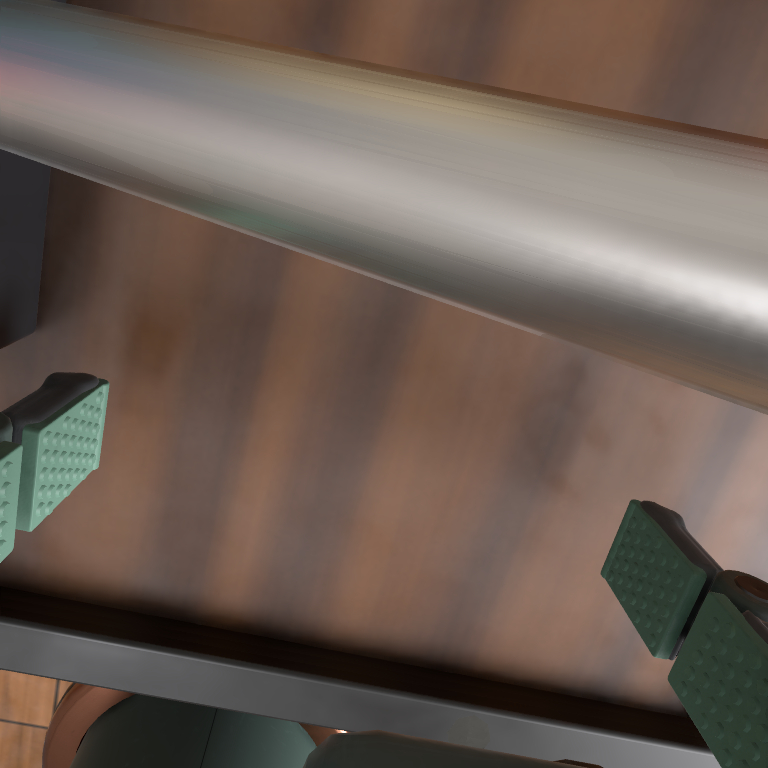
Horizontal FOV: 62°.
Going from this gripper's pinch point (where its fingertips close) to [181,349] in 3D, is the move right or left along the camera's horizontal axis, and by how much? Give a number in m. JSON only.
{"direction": "left", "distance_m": 0.054}

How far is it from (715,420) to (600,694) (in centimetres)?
10.5

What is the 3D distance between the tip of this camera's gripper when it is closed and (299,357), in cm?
4.1

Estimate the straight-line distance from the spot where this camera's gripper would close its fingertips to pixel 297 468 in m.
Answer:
0.033

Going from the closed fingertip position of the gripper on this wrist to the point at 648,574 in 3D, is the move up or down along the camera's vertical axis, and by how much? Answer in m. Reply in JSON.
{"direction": "down", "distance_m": 0.021}

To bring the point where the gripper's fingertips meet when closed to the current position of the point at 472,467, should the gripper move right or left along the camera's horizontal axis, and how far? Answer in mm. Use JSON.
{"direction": "right", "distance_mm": 31}

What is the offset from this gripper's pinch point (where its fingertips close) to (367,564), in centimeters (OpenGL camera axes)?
(-0.2, -3.2, -3.6)

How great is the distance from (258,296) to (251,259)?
1.0 centimetres

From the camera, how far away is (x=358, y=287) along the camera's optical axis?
178 millimetres

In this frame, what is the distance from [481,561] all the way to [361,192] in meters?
0.171

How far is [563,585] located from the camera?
0.210m

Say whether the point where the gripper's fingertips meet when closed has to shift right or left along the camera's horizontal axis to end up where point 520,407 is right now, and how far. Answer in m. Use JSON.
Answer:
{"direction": "right", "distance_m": 0.044}

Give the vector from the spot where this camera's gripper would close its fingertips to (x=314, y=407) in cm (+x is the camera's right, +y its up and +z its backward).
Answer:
(-1.7, 1.9, -1.8)

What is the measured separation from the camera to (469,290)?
56mm

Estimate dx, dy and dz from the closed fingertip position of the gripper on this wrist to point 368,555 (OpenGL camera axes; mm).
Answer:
(-1, -29, -34)

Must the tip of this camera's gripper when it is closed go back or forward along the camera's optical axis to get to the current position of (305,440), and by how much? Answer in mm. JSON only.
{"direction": "forward", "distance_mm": 21}

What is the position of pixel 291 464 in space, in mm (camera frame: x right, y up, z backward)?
(-28, -24, -194)

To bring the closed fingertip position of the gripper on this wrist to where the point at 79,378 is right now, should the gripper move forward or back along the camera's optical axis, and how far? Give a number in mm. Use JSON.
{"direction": "back", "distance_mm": 18}

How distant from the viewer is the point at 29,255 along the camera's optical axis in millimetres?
164

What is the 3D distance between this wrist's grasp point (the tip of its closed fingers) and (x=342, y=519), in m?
0.036
